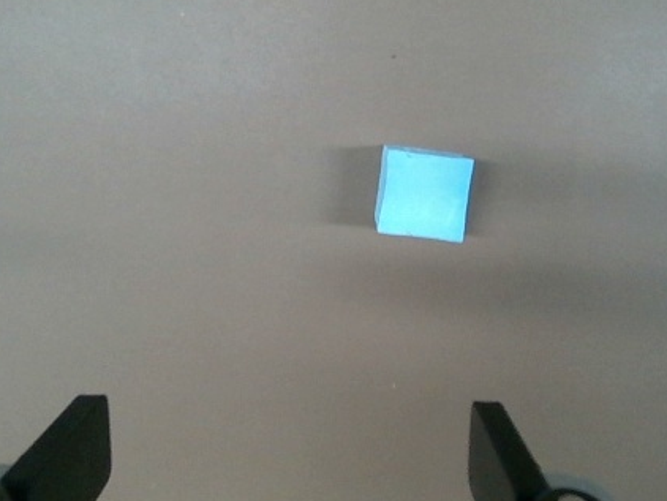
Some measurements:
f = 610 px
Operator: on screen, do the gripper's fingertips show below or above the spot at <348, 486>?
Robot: above
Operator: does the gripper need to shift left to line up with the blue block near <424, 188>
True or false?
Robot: false
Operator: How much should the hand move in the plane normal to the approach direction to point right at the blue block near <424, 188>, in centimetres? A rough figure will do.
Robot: 8 centimetres to the right / 5 centimetres up
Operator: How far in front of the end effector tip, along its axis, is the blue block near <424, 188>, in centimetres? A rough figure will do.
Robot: about 27 centimetres
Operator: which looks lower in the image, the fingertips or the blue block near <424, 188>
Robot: the fingertips
